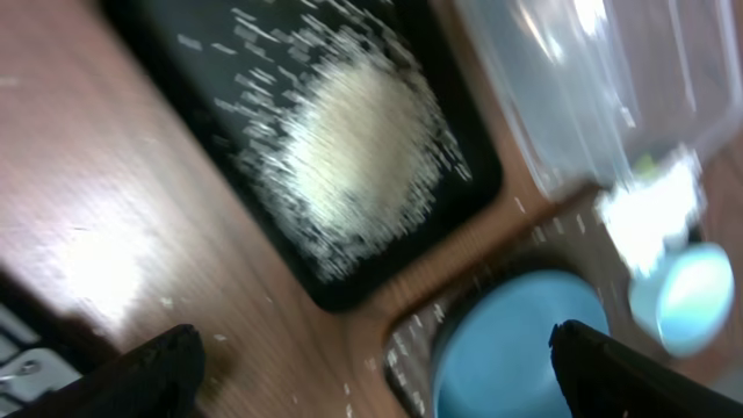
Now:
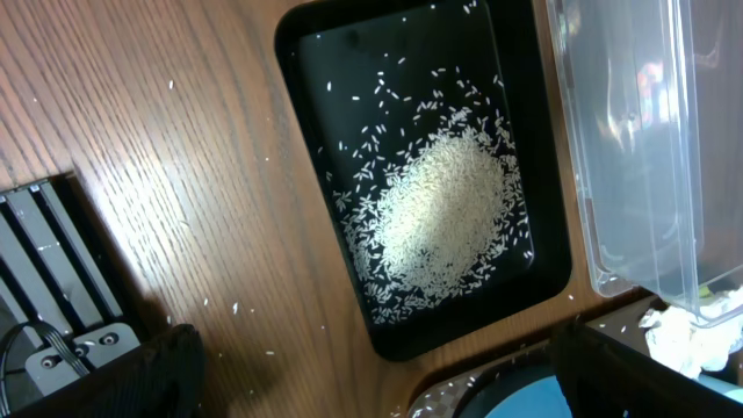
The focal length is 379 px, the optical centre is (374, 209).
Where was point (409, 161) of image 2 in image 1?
[304, 104]
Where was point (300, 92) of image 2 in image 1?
[156, 55]
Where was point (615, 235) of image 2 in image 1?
[545, 129]
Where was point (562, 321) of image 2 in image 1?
[518, 230]
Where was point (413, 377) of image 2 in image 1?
[378, 322]
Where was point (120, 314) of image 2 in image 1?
[37, 339]
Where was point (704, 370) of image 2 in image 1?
[667, 243]
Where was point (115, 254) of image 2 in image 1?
[10, 281]
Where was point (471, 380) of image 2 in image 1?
[440, 313]
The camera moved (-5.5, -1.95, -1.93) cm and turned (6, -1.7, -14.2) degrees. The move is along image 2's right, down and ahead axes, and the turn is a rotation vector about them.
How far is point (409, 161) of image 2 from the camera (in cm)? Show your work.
Same point in image 1: (304, 104)
Lens distortion: small
Without the rotation = (304, 104) rotated by (-6, 1.7, 14.2) degrees = (339, 134)
Parallax in x = 339 - 409 = -70 px
Pixels from centre = 339 - 374 = -35 px
Depth = (focal length · move right - pixels from centre · move ahead) / parallax = (379 · (-5.5) - (-35) · (-1.93)) / (-70) = (-2084.5 - 67.55) / (-70) = -2152.05 / (-70) = 30.7 cm
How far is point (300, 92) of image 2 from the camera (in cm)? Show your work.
Same point in image 1: (156, 55)
Lens distortion: small
Without the rotation = (156, 55) rotated by (-6, 1.7, 14.2) degrees = (216, 57)
Parallax in x = 216 - 300 = -84 px
Pixels from centre = 216 - 374 = -158 px
Depth = (focal length · move right - pixels from centre · move ahead) / parallax = (379 · (-5.5) - (-158) · (-1.93)) / (-84) = (-2084.5 - 304.94) / (-84) = -2389.44 / (-84) = 28.4 cm
